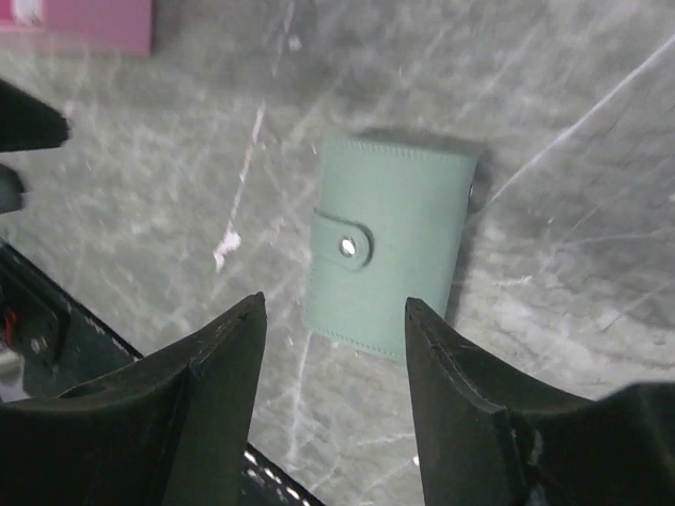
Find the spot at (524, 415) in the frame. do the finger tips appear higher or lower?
higher
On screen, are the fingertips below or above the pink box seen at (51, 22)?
below
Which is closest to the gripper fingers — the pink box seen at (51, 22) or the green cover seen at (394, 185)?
green cover
